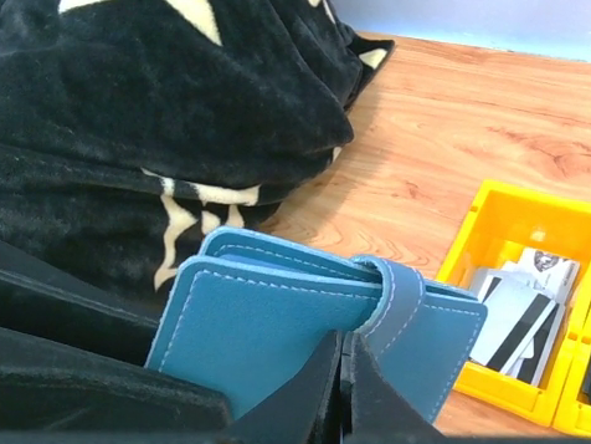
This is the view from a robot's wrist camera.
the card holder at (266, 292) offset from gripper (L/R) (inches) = 0.8 left
